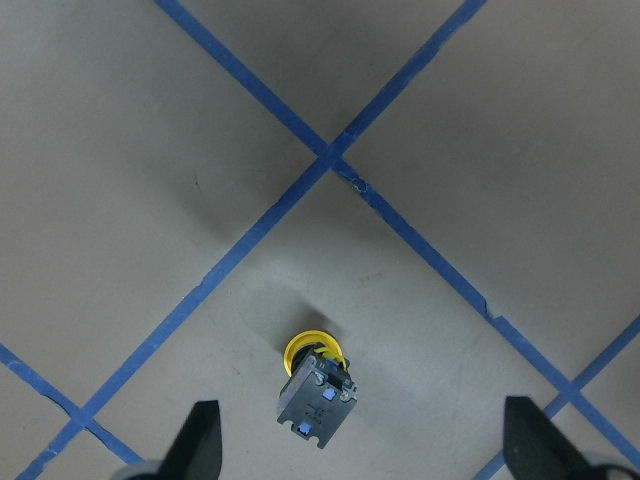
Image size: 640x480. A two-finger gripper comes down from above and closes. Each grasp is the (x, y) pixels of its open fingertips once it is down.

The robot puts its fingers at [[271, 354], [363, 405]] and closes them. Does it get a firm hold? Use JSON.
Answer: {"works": true}

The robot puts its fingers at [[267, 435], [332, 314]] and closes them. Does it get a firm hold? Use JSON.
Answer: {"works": true}

